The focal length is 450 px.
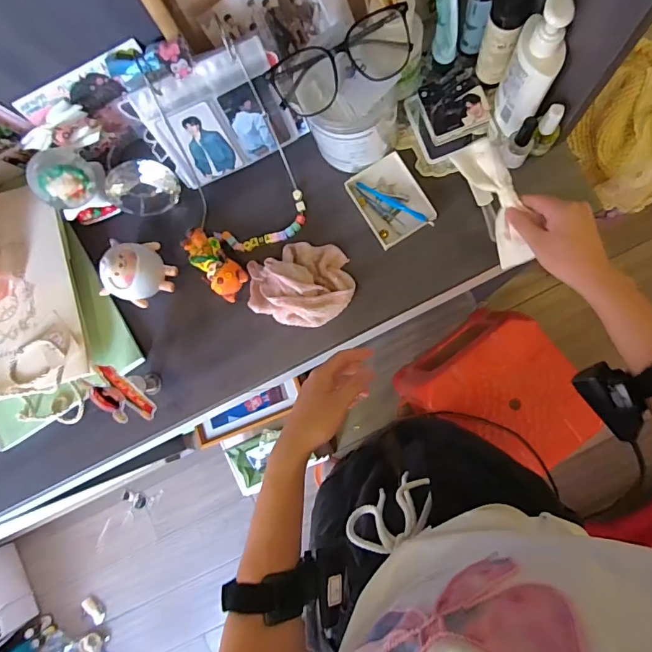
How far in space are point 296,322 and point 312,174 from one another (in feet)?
0.60

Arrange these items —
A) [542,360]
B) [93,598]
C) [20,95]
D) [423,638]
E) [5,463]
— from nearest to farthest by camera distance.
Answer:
[423,638] → [20,95] → [5,463] → [542,360] → [93,598]

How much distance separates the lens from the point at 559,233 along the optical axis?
40.2cm

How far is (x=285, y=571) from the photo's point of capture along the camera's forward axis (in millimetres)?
383

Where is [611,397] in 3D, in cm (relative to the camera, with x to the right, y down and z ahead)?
(25.8, 6.4, 38.3)

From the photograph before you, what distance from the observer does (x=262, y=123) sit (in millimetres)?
507

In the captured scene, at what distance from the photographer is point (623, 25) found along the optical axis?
0.34m

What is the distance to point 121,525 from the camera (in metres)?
1.32

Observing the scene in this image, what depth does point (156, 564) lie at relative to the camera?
1.34m

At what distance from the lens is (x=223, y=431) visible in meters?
1.10

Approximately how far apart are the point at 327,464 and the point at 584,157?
37.95 inches

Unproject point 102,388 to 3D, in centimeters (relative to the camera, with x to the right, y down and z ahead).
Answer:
(-21.9, 6.2, 46.8)

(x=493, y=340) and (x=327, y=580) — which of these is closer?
(x=327, y=580)

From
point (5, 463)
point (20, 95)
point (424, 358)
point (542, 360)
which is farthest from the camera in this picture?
point (424, 358)

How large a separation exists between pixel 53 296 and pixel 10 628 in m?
1.16

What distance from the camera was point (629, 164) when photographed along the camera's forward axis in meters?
0.80

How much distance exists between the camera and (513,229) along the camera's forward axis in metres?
0.45

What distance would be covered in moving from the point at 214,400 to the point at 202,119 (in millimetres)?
318

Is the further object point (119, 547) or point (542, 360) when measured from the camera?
point (119, 547)

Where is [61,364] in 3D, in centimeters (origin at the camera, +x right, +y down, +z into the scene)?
(-29.6, 4.3, 53.9)

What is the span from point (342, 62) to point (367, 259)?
0.20 m

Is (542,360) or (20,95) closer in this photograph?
(20,95)

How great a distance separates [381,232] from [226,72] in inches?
8.89
